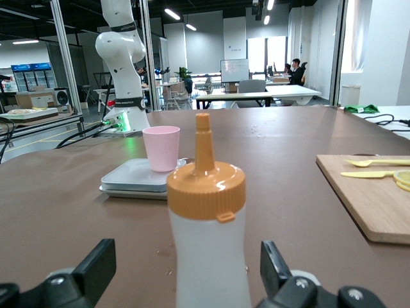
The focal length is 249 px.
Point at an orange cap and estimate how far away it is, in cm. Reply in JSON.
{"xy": [205, 190], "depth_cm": 14.4}
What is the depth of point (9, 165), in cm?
73.1
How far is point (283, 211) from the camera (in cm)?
41.5
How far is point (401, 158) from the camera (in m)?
0.573
